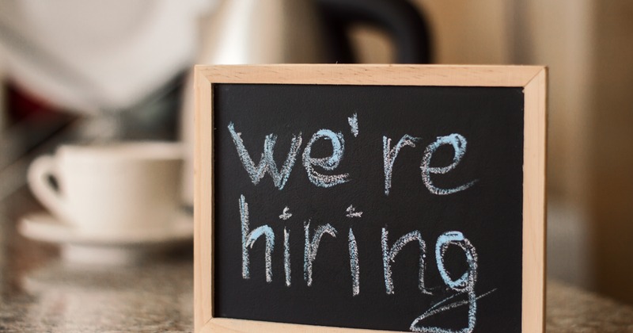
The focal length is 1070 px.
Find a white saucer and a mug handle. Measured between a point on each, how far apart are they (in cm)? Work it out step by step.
White saucer: at (106, 241), depth ≈ 82.5 cm
Mug handle: at (45, 185), depth ≈ 90.2 cm
Gap in the image plane ≈ 7.8 cm
Depth gap = 90.2 - 82.5 = 7.7 cm
Total distance = √(gap in the image plane² + depth gap²) = √(7.8² + 7.7²) = 11.0 cm
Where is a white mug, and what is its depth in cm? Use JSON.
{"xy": [111, 185], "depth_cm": 84.1}
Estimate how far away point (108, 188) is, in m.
0.842
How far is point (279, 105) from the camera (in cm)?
63.2
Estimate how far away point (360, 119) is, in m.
0.624
